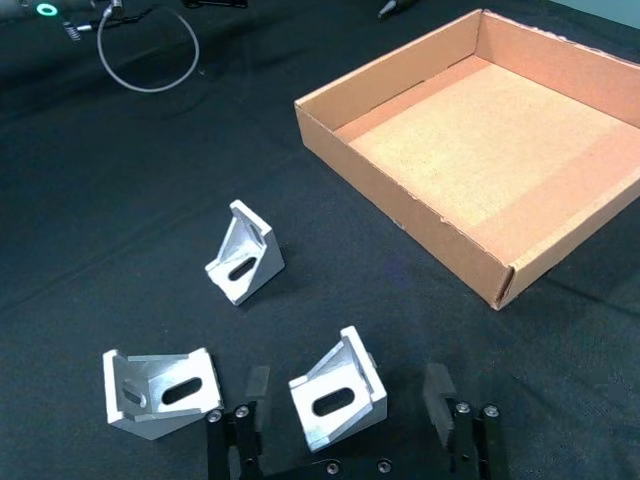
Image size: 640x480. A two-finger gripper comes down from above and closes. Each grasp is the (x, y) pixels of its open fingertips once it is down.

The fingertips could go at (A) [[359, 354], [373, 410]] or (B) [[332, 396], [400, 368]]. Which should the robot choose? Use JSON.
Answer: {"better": "B", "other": "too_narrow"}

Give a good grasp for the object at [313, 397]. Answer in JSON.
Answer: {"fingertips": [[340, 393], [391, 369]]}

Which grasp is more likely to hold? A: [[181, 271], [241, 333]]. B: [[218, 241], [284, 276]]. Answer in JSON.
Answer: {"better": "B", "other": "misses"}

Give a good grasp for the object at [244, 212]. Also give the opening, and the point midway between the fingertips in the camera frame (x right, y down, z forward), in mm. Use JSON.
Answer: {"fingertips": [[221, 225], [296, 282]], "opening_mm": 72, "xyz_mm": [-40, 7, 249]}

